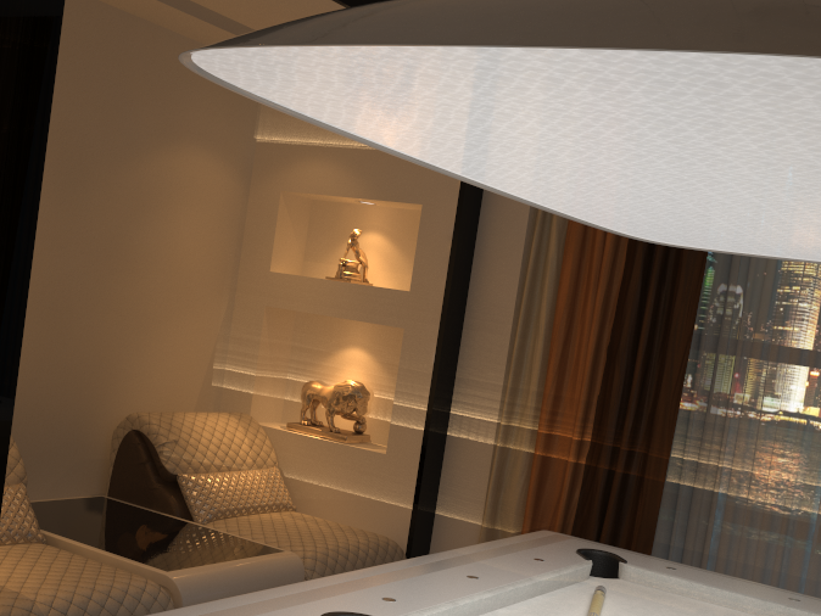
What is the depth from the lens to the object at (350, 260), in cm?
471.6
